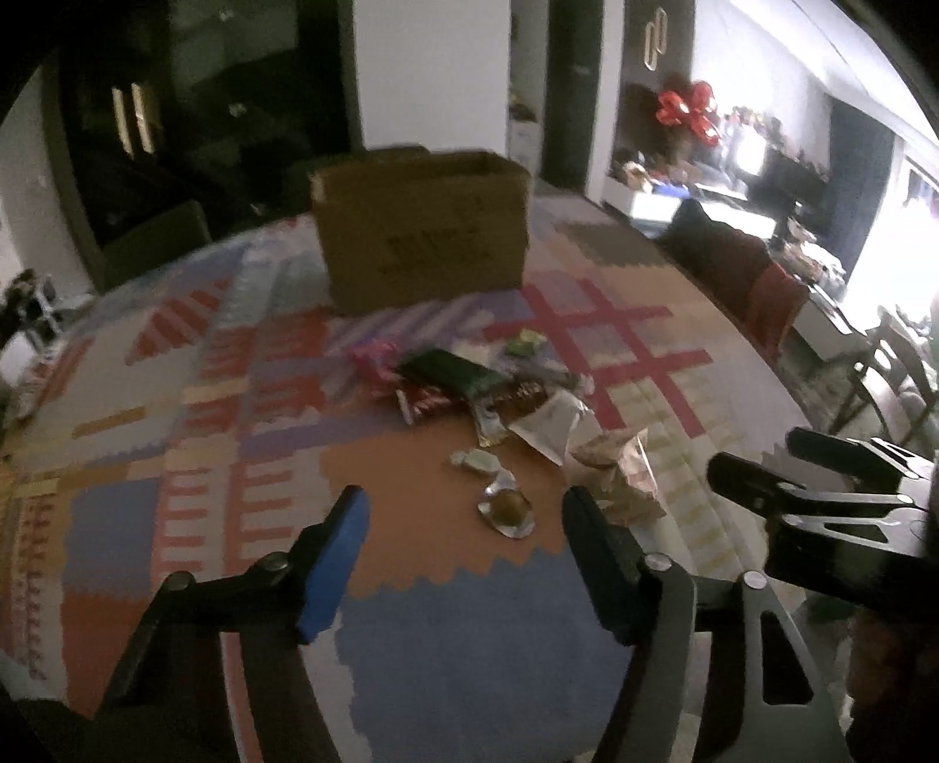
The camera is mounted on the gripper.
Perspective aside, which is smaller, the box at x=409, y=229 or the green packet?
the green packet
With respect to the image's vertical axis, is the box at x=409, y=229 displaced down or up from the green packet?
up
